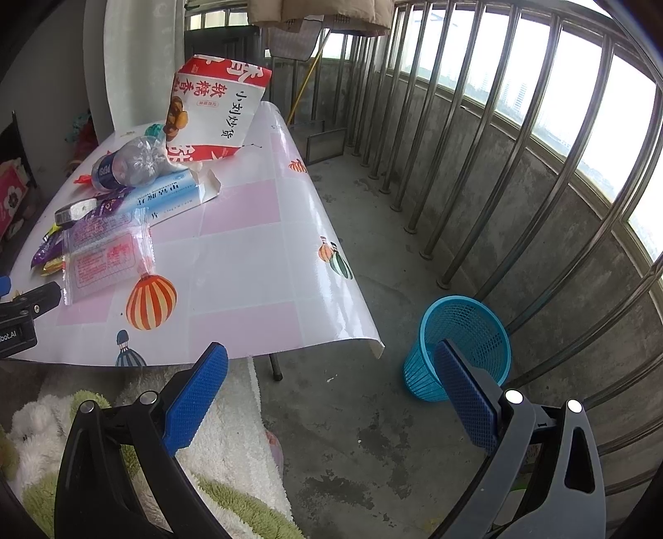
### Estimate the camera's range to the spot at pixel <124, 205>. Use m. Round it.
0.23 m

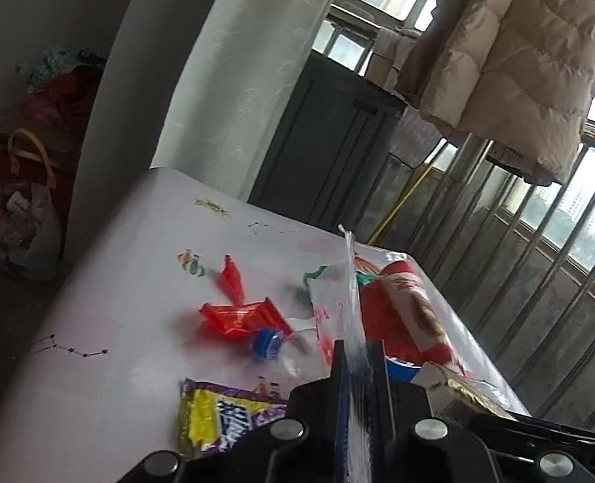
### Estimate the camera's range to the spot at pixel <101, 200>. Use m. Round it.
0.99 m

